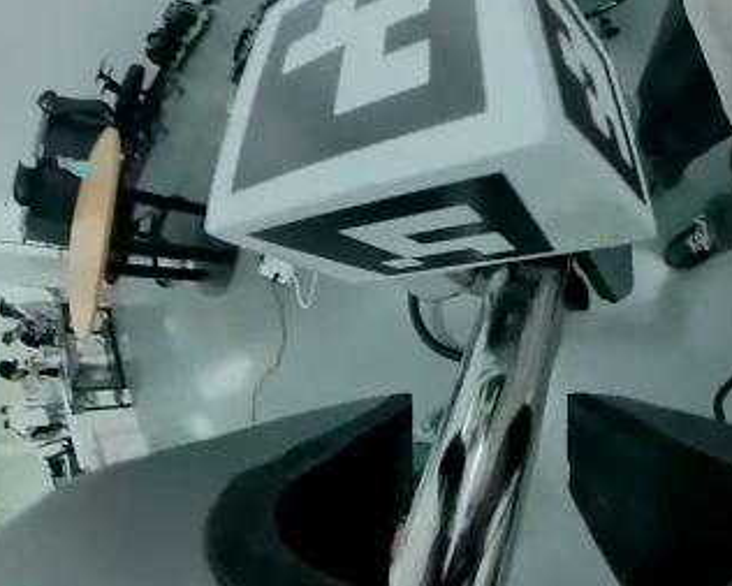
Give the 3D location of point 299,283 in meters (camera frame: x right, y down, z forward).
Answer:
(-0.304, -0.040, 1.691)

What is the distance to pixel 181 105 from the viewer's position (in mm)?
2864

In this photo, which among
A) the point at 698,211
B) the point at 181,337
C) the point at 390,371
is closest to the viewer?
the point at 698,211

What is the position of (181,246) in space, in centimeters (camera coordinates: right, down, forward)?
(-95.2, -20.7, 182.5)

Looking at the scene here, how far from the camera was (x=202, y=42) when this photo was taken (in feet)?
9.170

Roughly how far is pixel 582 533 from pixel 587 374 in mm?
572

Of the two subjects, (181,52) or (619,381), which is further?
(181,52)

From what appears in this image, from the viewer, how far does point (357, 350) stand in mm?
1477

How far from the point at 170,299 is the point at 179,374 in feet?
1.744

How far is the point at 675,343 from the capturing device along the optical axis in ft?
2.421

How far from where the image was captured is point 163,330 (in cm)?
278.1

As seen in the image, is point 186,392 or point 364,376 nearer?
point 364,376

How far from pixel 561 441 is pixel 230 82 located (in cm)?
285.7

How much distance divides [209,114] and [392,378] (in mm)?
2324

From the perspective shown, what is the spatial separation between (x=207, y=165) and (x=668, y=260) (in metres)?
2.671

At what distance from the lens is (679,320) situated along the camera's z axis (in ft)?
2.378

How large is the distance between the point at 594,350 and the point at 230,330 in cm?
186.6

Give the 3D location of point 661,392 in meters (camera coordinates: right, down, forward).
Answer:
(0.803, 0.331, 0.769)

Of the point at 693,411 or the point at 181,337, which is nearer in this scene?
the point at 693,411

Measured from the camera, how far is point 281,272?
1.745m

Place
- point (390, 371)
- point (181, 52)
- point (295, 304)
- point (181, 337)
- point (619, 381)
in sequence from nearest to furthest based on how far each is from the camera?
point (619, 381) → point (390, 371) → point (295, 304) → point (181, 337) → point (181, 52)

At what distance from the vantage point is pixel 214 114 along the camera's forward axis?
2404 mm

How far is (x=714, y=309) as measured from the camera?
25.89 inches
